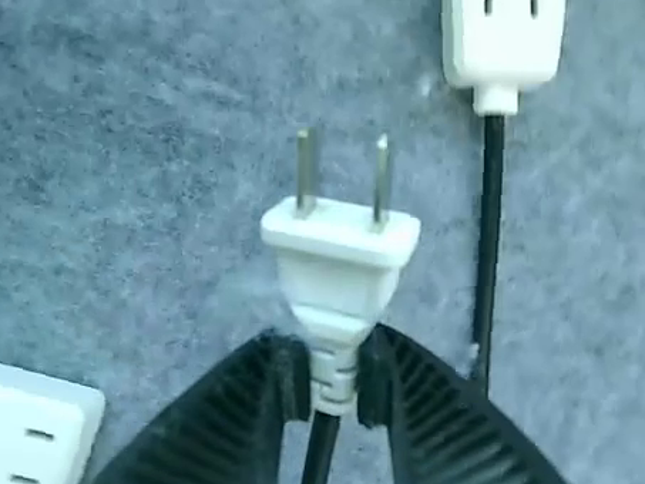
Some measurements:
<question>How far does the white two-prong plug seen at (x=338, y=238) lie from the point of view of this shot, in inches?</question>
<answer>4.0in</answer>
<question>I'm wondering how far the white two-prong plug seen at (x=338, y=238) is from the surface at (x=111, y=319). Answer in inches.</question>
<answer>4.1in</answer>
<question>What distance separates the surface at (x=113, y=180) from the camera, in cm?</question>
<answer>18.2cm</answer>
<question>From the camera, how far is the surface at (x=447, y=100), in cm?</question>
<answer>17.6cm</answer>
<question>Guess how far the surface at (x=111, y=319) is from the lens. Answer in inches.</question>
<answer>7.3in</answer>
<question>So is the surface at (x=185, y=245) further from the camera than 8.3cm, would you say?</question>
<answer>Yes</answer>
